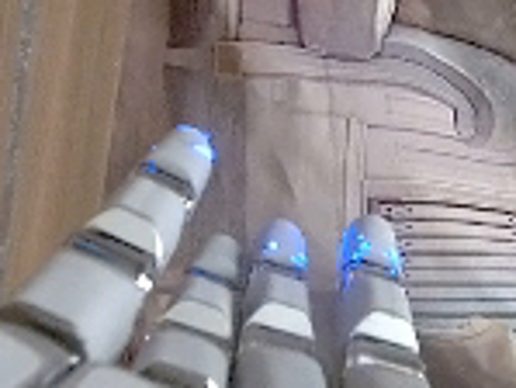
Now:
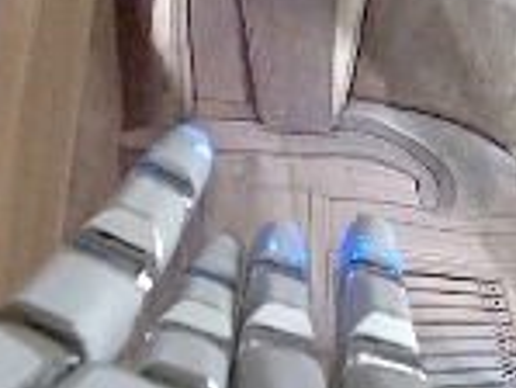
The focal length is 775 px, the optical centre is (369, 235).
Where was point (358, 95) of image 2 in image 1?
[402, 20]
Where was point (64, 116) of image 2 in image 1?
[112, 34]
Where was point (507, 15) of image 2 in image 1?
out of view
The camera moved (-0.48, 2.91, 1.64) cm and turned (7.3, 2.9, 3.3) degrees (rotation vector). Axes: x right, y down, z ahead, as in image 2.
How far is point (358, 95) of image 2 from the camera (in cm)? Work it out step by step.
In image 1: (402, 20)
Lens distortion: small, but non-square pixels can throw off triangulation
Depth by eye: about 71.5 cm
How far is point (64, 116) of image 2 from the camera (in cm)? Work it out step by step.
In image 1: (112, 34)
Lens distortion: small, but non-square pixels can throw off triangulation
Depth by eye: about 58.7 cm
